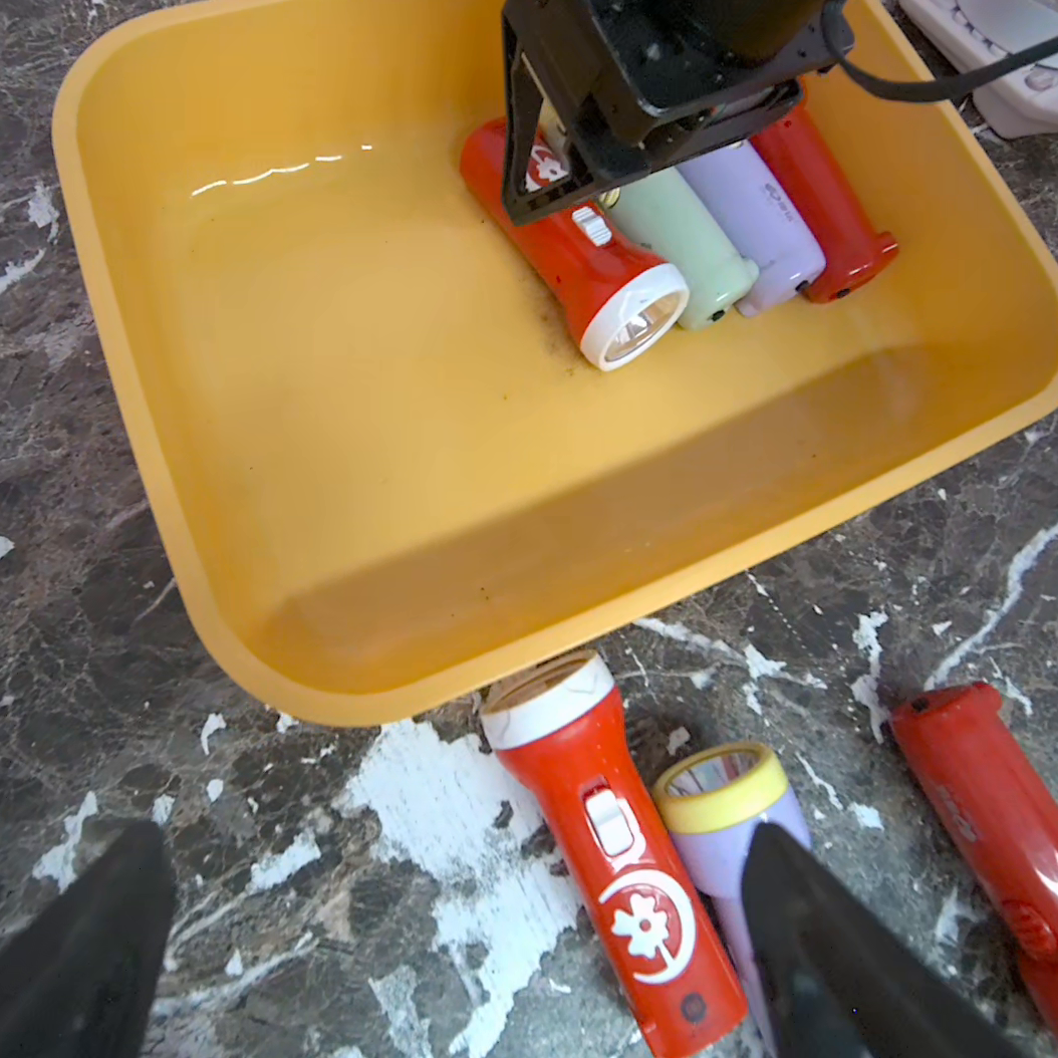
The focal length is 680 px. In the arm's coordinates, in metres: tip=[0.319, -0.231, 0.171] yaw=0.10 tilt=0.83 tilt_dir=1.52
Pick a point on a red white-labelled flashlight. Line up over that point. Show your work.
Red white-labelled flashlight: at (552, 712)
Where the gripper would land: (389, 783)
Offset right in the picture ≈ 0.048 m
Offset up in the picture ≈ 0.021 m
Picture right, in the arm's axes = (cos(yaw), sin(yaw)) = (cos(0.10), sin(0.10)) = (0.995, 0.100)
Picture up, in the arm's axes = (-sin(yaw), cos(yaw)) = (-0.100, 0.995)
Move = offset right × picture right + offset up × picture up = 0.048 × (0.995, 0.100) + 0.021 × (-0.100, 0.995) = (0.046, 0.026) m
Goal = tip + move = (0.319, -0.231) + (0.046, 0.026) = (0.365, -0.205) m
Distance to move = √(0.046² + 0.026²) = 0.053 m
Already lined up (within 0.02 m)? 0.053 ≥ 0.02, so no
